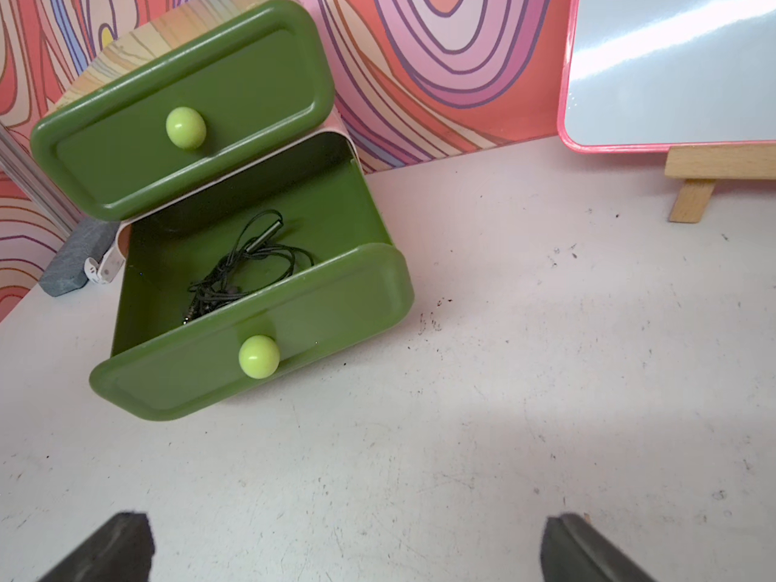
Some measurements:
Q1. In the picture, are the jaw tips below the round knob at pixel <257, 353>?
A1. Yes.

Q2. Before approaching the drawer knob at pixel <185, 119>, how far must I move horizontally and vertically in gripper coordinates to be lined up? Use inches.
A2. Left 4.4 inches / up 2.7 inches.

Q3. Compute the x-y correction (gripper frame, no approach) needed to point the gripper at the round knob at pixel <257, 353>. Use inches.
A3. Left 2.3 inches / down 1.8 inches.

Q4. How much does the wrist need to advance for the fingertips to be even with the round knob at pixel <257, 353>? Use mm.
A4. 145 millimeters.

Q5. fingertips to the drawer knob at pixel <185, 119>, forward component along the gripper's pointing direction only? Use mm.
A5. 227 millimeters.

